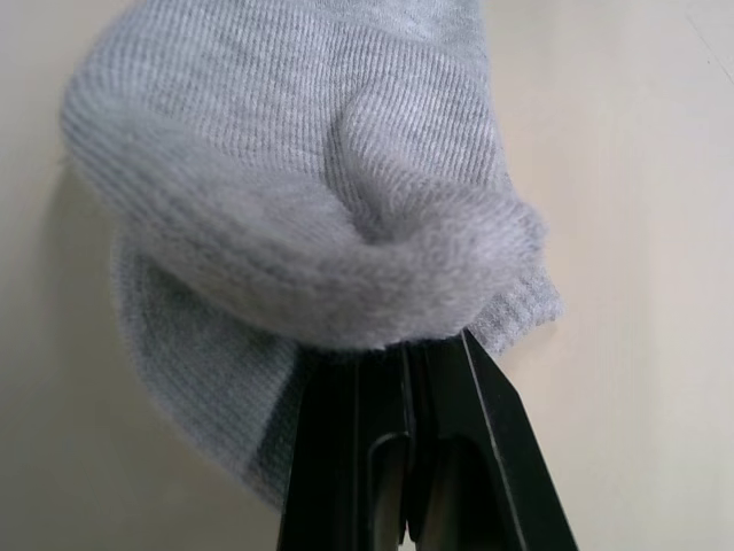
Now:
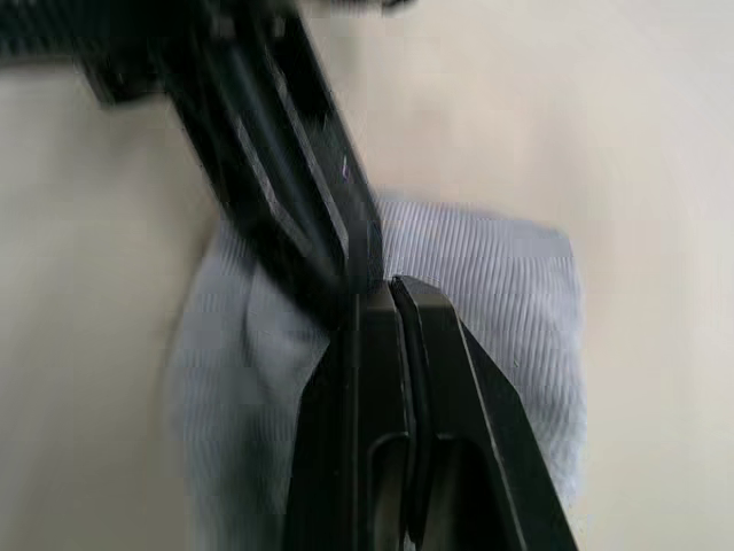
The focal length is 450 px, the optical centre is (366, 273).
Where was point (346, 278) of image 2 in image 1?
moved
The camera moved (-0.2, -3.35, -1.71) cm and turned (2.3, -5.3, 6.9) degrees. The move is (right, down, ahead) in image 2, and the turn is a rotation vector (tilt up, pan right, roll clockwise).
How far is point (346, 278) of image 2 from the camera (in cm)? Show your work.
Same point in image 1: it moved, so can't triangulate
Estimated depth ≈ 9.4 cm
